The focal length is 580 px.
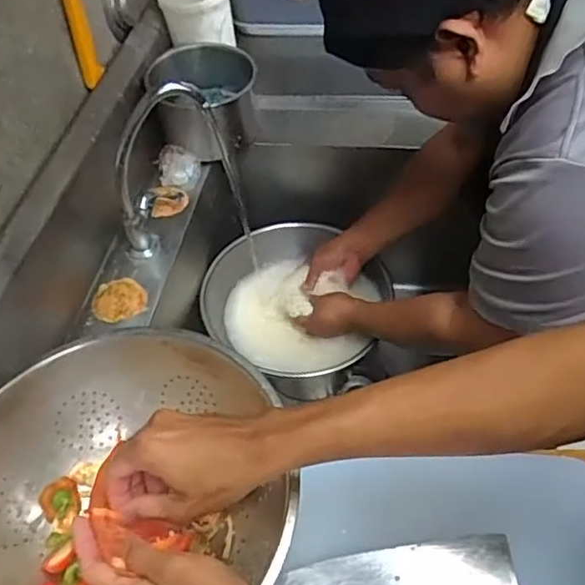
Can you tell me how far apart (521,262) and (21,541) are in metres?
0.555

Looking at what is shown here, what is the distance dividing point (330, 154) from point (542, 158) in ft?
1.820

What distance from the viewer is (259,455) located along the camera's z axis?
16.02 inches

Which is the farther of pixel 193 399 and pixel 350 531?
pixel 193 399

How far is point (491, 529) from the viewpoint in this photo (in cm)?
55.1

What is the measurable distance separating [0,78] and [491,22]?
534 millimetres

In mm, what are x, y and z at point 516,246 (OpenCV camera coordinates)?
(205, -42, 527)

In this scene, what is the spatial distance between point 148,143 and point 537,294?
666 mm

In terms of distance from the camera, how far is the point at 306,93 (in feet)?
3.433

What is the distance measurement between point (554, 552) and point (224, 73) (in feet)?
2.803

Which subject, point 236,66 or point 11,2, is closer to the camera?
point 11,2

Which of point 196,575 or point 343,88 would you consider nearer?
point 196,575

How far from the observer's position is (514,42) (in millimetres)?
511

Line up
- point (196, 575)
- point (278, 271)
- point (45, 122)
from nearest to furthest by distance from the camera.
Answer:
point (196, 575)
point (45, 122)
point (278, 271)

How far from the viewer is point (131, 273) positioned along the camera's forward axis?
0.838 m

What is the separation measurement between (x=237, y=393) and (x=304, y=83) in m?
0.648

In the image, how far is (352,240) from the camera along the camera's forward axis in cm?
96.1

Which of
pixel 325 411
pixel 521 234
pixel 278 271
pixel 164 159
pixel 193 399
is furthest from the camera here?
pixel 278 271

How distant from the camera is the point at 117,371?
62.5 cm

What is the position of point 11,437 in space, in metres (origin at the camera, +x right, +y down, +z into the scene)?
(-0.282, 0.146, 0.591)

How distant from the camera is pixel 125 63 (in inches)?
36.20

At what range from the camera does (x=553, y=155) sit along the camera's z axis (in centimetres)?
46.4

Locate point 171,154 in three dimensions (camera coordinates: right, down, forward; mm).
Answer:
(-193, -220, 939)
